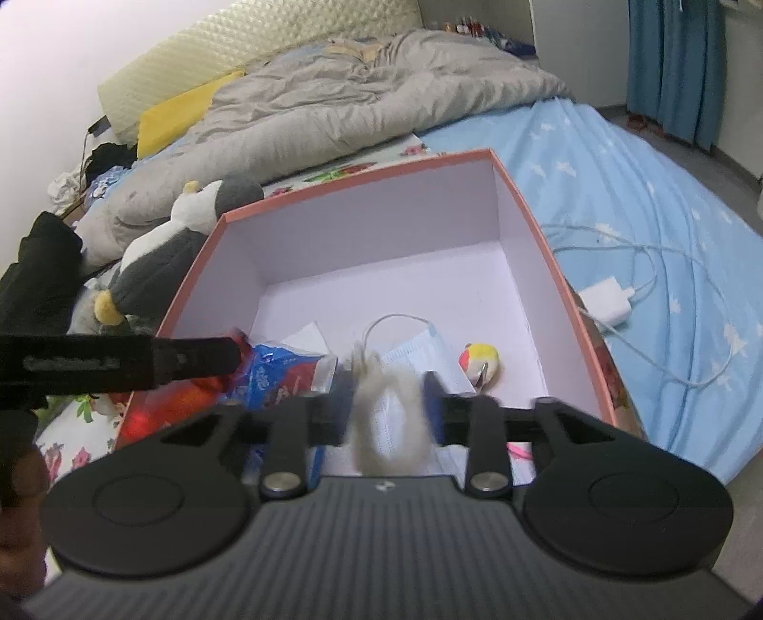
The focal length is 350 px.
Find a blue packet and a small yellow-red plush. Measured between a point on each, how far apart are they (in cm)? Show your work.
Blue packet: at (281, 371), depth ~ 27.4 cm
Small yellow-red plush: at (479, 360), depth ~ 27.3 cm
Offset in the image plane ~ 16.0 cm
Depth offset = 27.4 - 27.3 = 0.1 cm
Distance = sqrt(offset in the image plane**2 + depth offset**2) = sqrt(16.0**2 + 0.1**2) = 16.0 cm
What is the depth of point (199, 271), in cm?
32.3
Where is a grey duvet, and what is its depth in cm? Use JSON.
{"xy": [362, 95], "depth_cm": 73.2}
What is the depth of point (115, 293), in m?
0.362
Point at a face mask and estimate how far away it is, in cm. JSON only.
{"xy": [414, 353], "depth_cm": 30.7}
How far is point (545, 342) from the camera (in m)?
0.250
